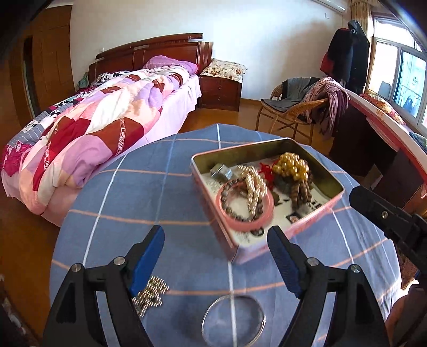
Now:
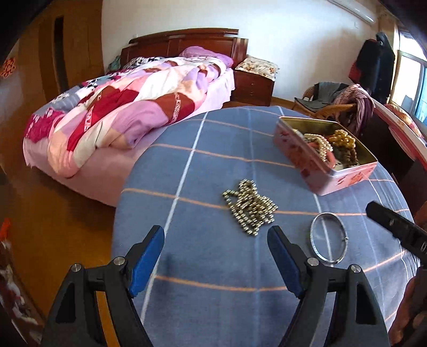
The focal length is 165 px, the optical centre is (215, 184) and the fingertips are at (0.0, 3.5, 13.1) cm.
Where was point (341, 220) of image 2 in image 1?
[258, 299]
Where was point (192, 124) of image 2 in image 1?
[106, 177]
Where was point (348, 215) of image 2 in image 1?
[277, 285]
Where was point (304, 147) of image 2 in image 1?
[212, 206]
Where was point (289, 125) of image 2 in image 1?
[206, 166]
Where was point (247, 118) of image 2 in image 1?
[166, 157]
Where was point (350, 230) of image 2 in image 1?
[276, 307]
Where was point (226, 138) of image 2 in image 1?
[134, 193]
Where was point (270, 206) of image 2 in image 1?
[158, 288]
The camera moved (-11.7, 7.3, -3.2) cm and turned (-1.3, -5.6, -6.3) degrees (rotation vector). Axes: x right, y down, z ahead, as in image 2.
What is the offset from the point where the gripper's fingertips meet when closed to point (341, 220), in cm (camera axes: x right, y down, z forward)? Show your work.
Match in image 1: (258, 299)
Lens distortion: too large to triangulate
Depth ≈ 16.8 cm
Right of the camera ≈ 16.8 cm
Down from the camera ≈ 4.9 cm
Offset = (right, down, depth) - fingertips = (16.8, 4.9, 16.8) - (0.0, 3.5, 13.1) = (16.8, 1.4, 3.7) cm
Between the fingers? no
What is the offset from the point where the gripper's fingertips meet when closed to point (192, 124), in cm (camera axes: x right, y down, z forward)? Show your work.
Match in image 1: (106, 177)
Lens distortion: too large to triangulate
Depth ≈ 27.8 cm
Right of the camera ≈ -4.1 cm
Down from the camera ≈ -10.6 cm
Offset = (right, down, depth) - fingertips = (-4.1, -10.6, 27.8) - (0.0, 3.5, 13.1) = (-4.1, -14.1, 14.7) cm
Between the fingers? no
